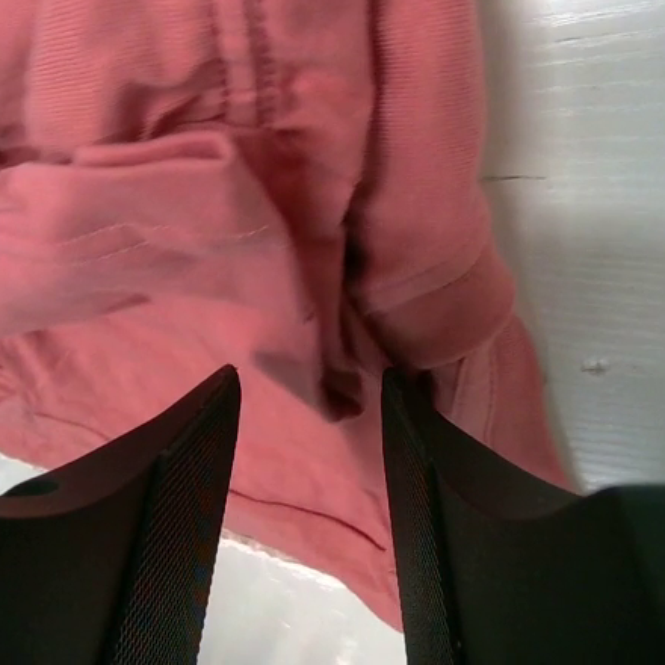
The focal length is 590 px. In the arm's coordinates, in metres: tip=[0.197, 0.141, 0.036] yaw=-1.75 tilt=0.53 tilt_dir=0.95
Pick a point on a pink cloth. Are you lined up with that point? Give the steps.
Pink cloth: at (174, 159)
Spot straight below the gripper: (309, 377)
Offset right in the image ~ -0.018 m
Offset up in the image ~ 0.061 m
Image right, in the arm's axes = (cos(yaw), sin(yaw)) = (cos(-1.75), sin(-1.75)) = (-0.178, -0.984)
Image up, in the arm's axes = (-sin(yaw), cos(yaw)) = (0.984, -0.178)
Move = offset right * image right + offset up * image up = -0.018 * (-0.178, -0.984) + 0.061 * (0.984, -0.178) = (0.063, 0.007) m
New position = tip + move = (0.197, 0.141) + (0.063, 0.007) = (0.260, 0.148) m
Distance to move = sqrt(0.063**2 + 0.007**2) = 0.063 m
Lined up (within 0.02 m)? 0.063 >= 0.02, so no
